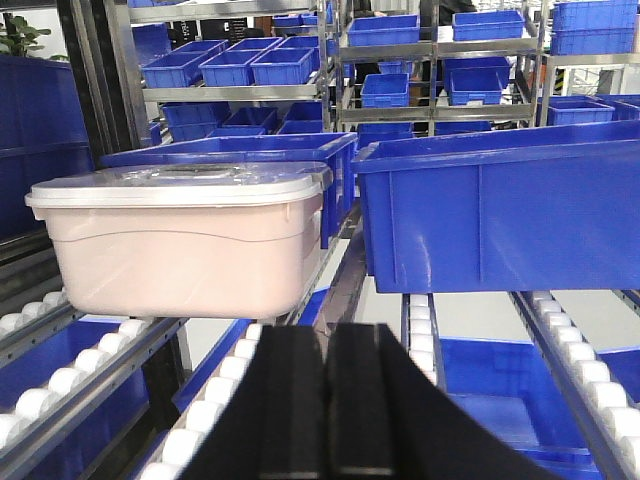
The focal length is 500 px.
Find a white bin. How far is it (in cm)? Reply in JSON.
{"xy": [185, 240], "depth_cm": 50.1}
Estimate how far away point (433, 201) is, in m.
0.566
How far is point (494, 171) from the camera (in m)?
0.544
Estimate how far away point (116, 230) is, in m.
0.507
